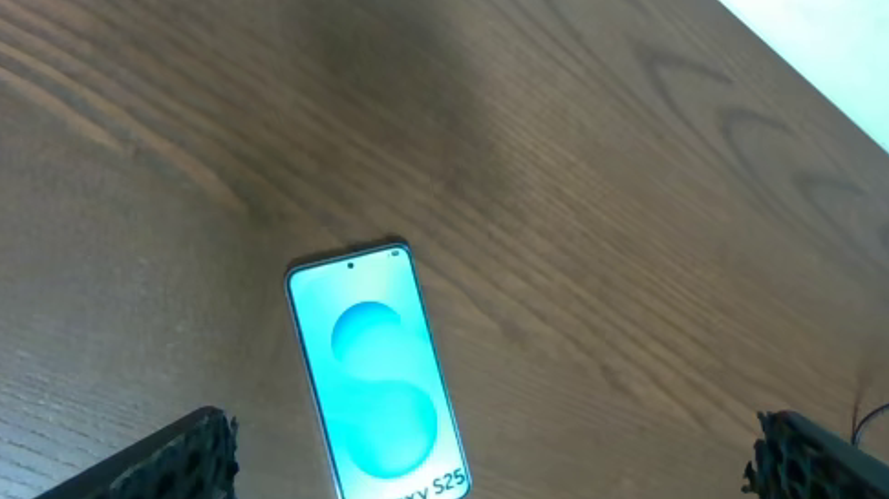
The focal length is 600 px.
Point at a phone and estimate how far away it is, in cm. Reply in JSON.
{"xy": [355, 298], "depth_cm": 31.5}
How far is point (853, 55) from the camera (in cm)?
52.9
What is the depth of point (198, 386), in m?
0.281
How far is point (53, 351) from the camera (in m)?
0.256
